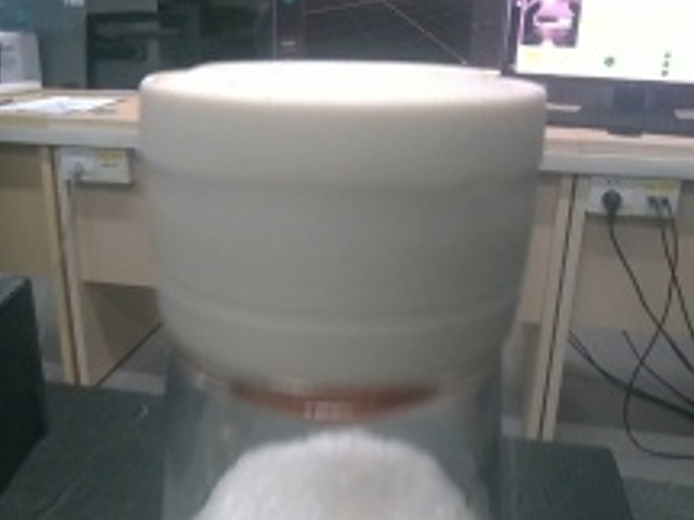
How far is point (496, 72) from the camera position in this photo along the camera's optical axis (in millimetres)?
1825

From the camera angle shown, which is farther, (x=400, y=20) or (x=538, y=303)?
(x=400, y=20)

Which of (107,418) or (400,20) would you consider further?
(400,20)

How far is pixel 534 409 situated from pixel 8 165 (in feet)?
4.595

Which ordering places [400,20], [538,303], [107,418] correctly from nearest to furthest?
[107,418] < [538,303] < [400,20]

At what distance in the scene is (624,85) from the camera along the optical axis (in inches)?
67.22

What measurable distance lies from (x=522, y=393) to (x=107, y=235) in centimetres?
108.6

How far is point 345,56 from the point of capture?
1851mm

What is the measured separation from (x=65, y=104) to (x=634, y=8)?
4.710 ft

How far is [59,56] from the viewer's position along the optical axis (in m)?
2.991

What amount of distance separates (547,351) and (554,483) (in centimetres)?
142.3

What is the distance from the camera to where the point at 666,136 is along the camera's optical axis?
4.897 feet

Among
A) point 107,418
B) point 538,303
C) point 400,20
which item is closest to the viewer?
point 107,418

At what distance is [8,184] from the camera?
170.2cm

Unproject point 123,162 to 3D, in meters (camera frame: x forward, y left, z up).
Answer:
(1.618, 0.526, 0.230)

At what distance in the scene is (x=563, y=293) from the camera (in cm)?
152.9

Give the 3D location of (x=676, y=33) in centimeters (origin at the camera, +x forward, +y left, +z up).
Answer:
(162.9, -75.3, 52.0)

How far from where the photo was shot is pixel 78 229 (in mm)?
1735

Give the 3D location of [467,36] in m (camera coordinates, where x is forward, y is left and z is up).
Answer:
(1.812, -0.308, 0.576)

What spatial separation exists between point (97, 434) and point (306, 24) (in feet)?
5.705

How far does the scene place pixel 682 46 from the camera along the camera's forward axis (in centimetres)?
163.0

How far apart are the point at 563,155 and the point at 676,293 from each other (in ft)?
1.249

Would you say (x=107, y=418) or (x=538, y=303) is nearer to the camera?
(x=107, y=418)
